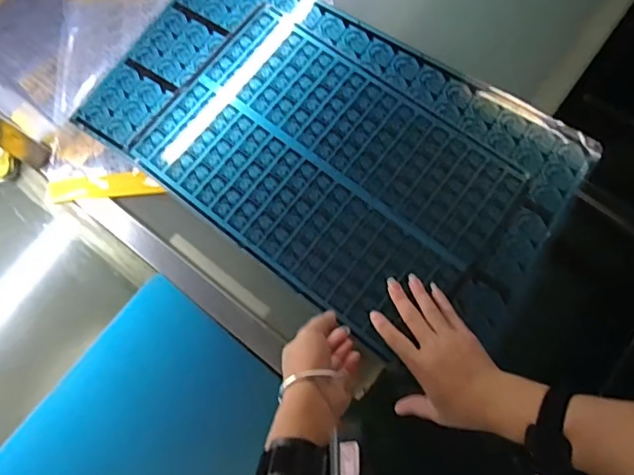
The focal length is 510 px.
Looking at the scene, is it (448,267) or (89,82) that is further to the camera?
(89,82)

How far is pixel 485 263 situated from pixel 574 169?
17.1 centimetres

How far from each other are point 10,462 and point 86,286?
20.7 cm

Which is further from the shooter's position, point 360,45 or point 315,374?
point 360,45

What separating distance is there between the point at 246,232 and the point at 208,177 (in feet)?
0.295

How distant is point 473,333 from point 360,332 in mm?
127

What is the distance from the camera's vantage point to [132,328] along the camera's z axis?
0.631 m

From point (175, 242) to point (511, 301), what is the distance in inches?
16.46

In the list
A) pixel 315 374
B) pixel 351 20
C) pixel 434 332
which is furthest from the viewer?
pixel 351 20

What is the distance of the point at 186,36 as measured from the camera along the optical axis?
0.703 metres

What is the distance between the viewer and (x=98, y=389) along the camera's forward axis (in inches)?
24.84

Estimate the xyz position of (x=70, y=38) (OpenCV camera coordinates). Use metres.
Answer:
(-0.351, -0.285, 0.709)

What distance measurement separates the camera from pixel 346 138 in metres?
0.660

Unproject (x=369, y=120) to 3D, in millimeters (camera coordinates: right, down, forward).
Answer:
(70, -156, 663)

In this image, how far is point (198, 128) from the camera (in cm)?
94.4

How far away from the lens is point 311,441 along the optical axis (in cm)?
43.4

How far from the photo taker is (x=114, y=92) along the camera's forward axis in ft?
2.270

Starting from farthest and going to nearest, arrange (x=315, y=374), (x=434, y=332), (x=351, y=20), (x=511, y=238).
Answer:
(x=351, y=20) > (x=511, y=238) > (x=434, y=332) > (x=315, y=374)

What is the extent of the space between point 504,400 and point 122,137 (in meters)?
0.553

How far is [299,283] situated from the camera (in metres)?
0.626

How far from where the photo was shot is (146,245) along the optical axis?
0.656 m

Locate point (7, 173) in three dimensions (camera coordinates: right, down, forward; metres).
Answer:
(-0.401, -0.085, 0.663)

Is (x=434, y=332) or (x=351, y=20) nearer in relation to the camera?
(x=434, y=332)
